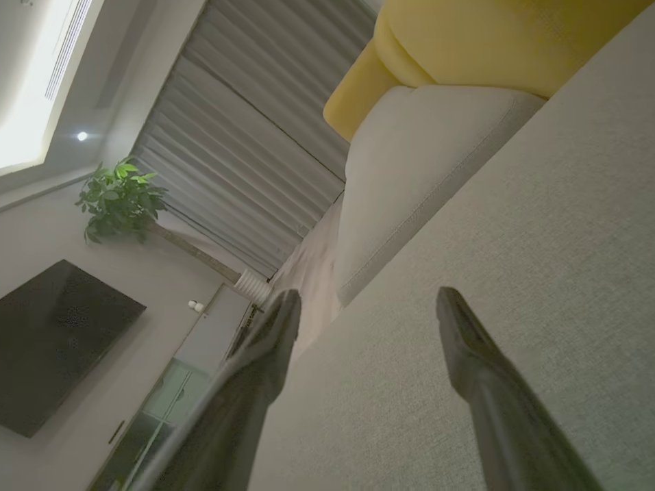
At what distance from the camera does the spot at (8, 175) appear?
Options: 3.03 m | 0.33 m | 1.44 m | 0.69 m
3.03 m
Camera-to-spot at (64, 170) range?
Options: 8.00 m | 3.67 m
3.67 m
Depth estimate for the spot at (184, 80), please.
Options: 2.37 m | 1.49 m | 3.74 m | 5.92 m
3.74 m
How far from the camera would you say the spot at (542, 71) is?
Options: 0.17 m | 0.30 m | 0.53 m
0.53 m
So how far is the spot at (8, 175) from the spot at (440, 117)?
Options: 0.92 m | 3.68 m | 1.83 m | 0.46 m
3.68 m
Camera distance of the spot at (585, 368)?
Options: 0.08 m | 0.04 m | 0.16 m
0.16 m
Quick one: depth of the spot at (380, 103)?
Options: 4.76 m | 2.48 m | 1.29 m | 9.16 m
2.48 m
